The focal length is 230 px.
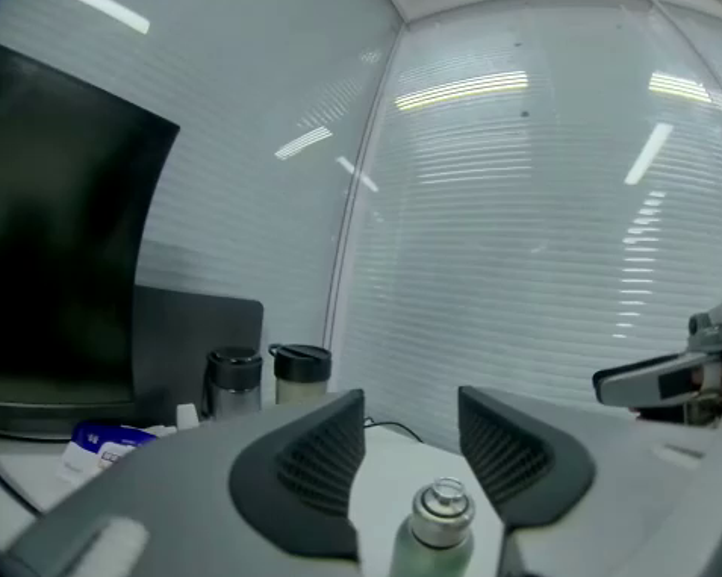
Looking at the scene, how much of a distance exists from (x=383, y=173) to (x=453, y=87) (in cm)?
35.3

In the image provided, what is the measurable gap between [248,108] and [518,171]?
0.62 meters

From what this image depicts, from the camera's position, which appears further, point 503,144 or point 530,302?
point 503,144

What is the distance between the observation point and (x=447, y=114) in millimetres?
516

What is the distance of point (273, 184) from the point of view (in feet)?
1.66

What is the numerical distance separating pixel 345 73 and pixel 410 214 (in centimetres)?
53.8

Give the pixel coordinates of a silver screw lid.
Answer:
[444,503]

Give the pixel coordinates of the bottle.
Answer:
(429, 552)

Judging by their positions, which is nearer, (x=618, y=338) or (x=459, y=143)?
(x=618, y=338)

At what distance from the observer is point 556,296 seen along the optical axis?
0.33m

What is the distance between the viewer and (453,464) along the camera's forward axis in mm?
344

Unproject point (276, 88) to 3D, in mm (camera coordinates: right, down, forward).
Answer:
(-231, -475, 448)

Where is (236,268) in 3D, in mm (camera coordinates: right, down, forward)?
(-265, -40, 476)

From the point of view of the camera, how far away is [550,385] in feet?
1.03

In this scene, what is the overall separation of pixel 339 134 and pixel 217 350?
0.65 m

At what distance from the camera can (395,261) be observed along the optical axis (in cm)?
58.4

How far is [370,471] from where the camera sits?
33.5 centimetres

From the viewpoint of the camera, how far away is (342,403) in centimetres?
9.4
